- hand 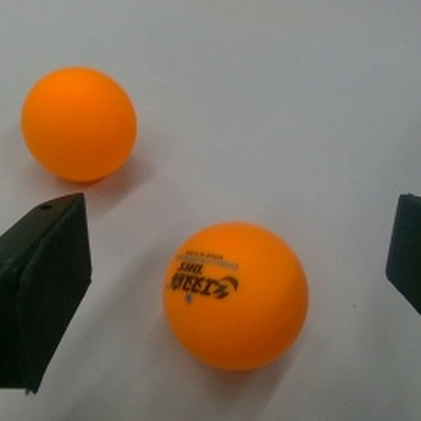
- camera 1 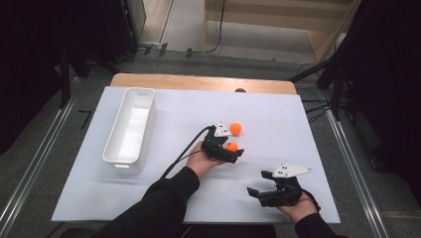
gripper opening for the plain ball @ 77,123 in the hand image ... 4cm.
